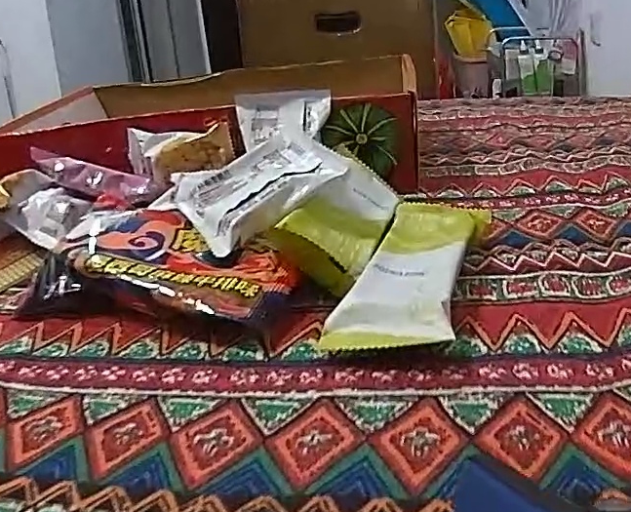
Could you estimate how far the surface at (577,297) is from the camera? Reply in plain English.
It's 33 centimeters away.
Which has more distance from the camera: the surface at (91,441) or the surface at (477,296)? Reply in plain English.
It would be the surface at (477,296).
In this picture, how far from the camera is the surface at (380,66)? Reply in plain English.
Somewhere near 69 centimeters.
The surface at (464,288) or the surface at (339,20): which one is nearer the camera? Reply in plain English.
The surface at (464,288) is closest.
